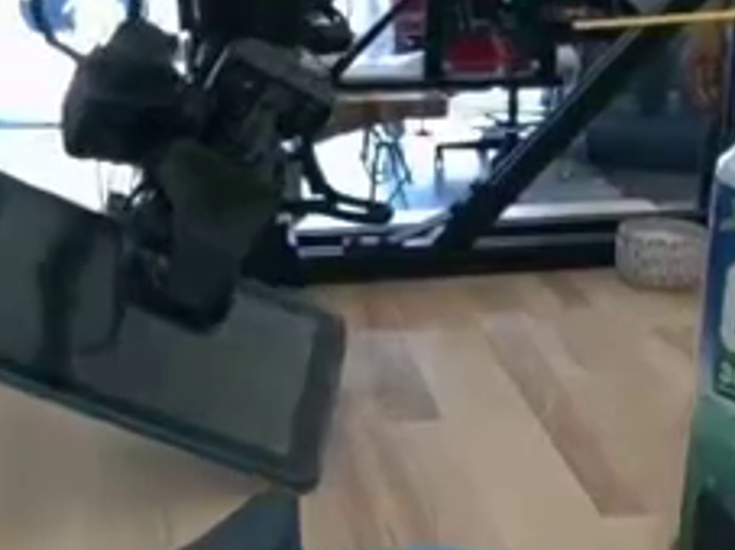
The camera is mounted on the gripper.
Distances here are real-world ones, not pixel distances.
### How much is the distance from point (270, 79) to point (250, 140)? Answer in a sentence.
From point (270, 79) to point (250, 140) it is 3.1cm.

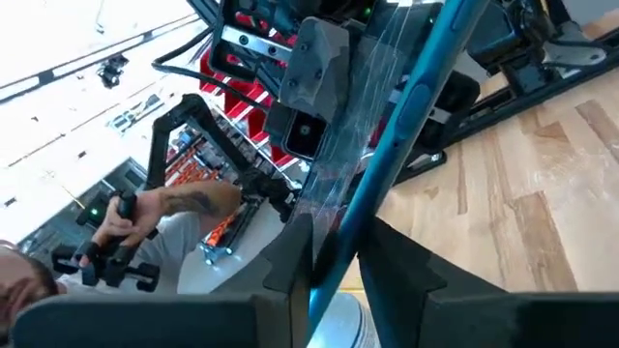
### How much is the distance from point (529, 40) to point (448, 253)? Answer in a sentence.
From point (529, 40) to point (448, 253) it is 32.3cm.

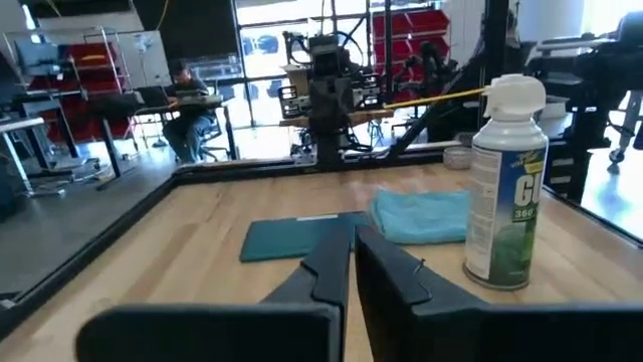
### How much is the distance from point (218, 78) to point (100, 216)? Answer in a sentence.
From point (218, 78) to point (100, 216) it is 195.7cm.

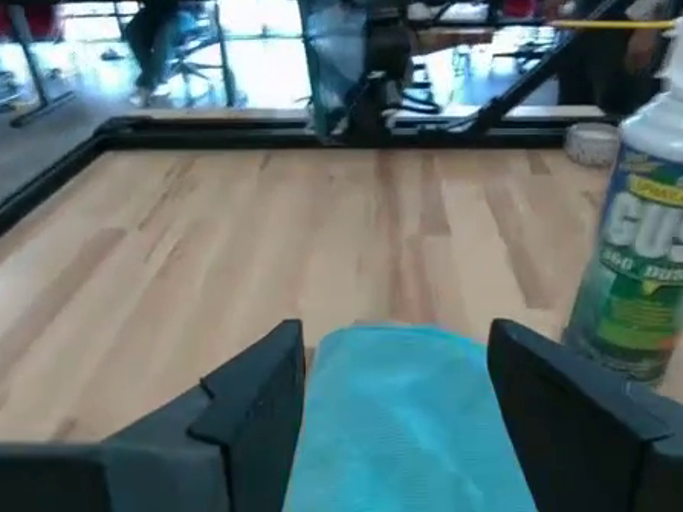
### How much is the distance from point (422, 508) to point (350, 226)? Answer in a sentence.
From point (422, 508) to point (350, 226) it is 31.3cm.

